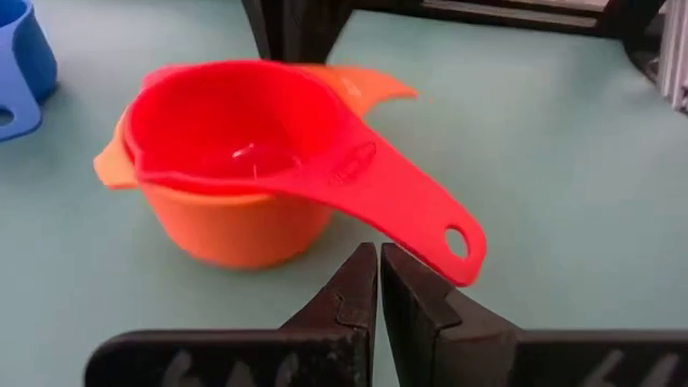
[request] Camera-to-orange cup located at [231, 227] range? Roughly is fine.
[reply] approx. 0.11m
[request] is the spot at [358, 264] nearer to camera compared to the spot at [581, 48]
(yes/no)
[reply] yes
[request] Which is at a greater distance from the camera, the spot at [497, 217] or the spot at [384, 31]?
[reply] the spot at [384, 31]
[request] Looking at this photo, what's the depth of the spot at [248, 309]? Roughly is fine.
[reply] approx. 0.14m
